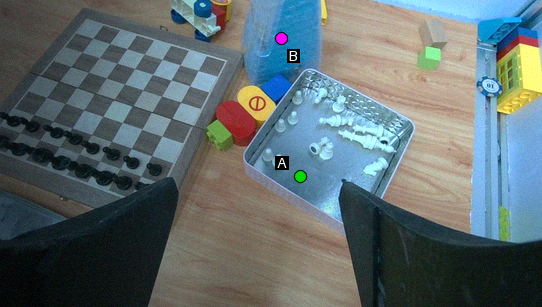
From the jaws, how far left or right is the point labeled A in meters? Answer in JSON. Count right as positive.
{"right_m": 0.050}
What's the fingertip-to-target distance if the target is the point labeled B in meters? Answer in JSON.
{"result_m": 0.262}
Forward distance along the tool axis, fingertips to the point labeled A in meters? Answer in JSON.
{"result_m": 0.134}
